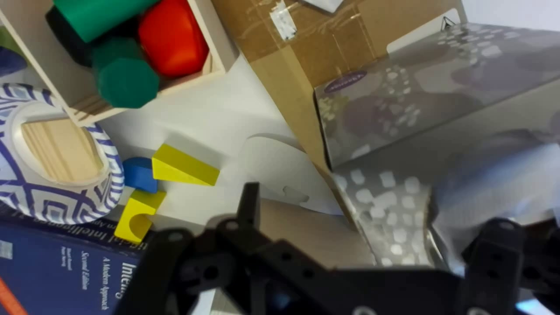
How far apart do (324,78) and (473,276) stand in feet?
0.60

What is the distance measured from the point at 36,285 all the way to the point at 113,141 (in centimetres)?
21.4

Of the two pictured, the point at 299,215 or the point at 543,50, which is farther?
the point at 299,215

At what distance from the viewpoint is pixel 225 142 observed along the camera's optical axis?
0.995 ft

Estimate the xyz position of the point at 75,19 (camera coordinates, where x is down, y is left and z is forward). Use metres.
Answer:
(-0.089, 0.133, 0.206)

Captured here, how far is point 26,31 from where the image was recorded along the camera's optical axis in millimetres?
218

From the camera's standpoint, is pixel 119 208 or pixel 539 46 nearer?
pixel 539 46

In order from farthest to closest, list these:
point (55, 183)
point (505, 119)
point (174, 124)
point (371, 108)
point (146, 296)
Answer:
point (55, 183) → point (174, 124) → point (371, 108) → point (505, 119) → point (146, 296)

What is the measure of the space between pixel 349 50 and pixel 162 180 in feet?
0.73

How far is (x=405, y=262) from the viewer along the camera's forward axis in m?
0.15

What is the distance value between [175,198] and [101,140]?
0.10 m

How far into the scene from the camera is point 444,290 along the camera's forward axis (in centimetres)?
8.7

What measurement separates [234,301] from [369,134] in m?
0.09

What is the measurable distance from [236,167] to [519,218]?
23.8 centimetres

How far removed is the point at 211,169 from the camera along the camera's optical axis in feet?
1.03

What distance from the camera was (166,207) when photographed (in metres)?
0.35

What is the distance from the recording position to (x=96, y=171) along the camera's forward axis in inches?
12.92

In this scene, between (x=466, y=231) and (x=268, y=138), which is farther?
(x=268, y=138)

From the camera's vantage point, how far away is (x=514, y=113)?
0.396ft

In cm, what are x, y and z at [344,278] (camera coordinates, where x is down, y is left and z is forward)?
(3.3, -1.7, 8.9)

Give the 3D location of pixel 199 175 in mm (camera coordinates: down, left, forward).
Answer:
(16, 78, 301)

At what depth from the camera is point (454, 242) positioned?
0.13 meters

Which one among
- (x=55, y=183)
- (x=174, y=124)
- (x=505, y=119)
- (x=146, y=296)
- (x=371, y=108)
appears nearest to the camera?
(x=146, y=296)
